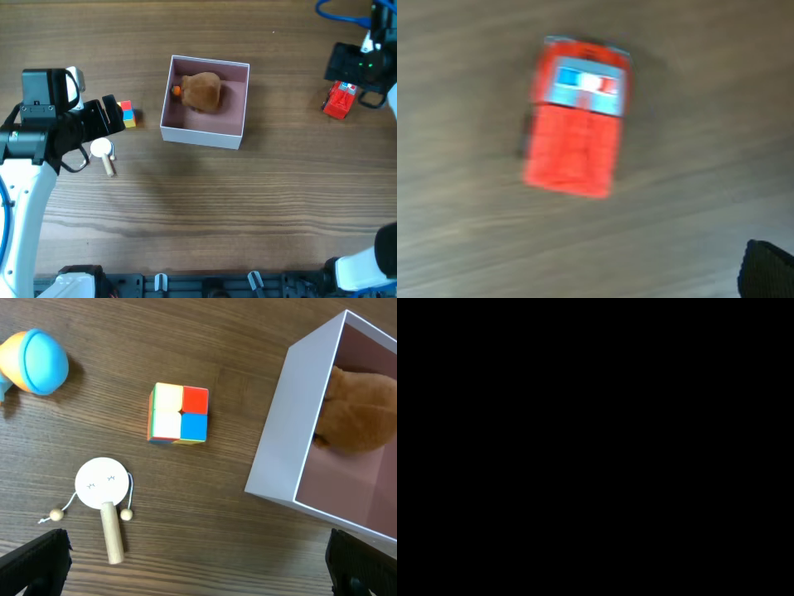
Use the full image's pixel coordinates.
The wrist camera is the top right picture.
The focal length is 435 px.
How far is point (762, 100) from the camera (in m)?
0.318
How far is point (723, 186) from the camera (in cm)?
31.3
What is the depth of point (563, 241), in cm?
30.8
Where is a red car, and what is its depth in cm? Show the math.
Location: (576, 118)
Endpoints: (534, 110), (621, 124)
Span in pixels = √((621 − 534)² + (124 − 110)²) = 88 px
Actual span ≈ 5.0 cm
Distance = focal length × actual span ÷ span in pixels = 435 × 5.0 ÷ 88 = 24.7 cm
